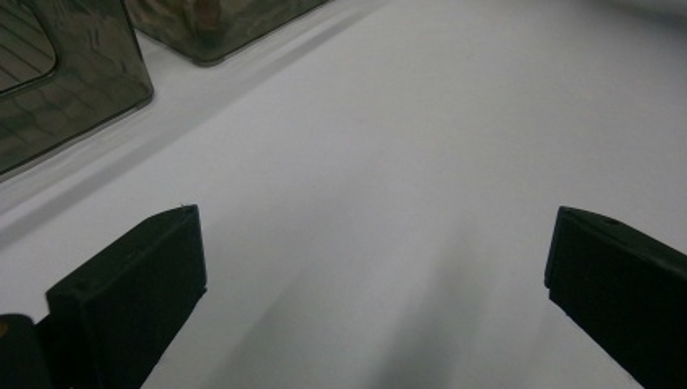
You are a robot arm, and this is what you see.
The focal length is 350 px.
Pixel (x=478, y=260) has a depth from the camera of 14.5 cm.
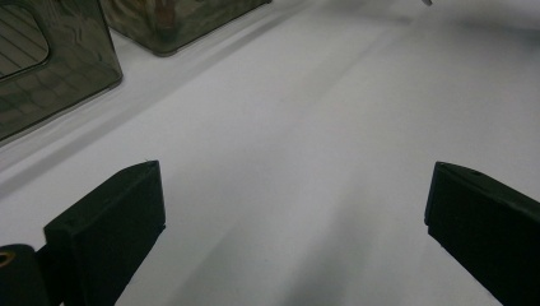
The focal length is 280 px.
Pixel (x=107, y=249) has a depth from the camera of 6.3 cm.
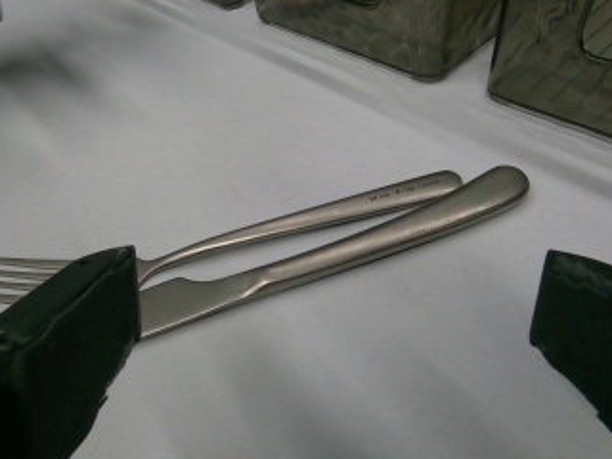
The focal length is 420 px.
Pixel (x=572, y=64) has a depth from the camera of 16.6 cm.
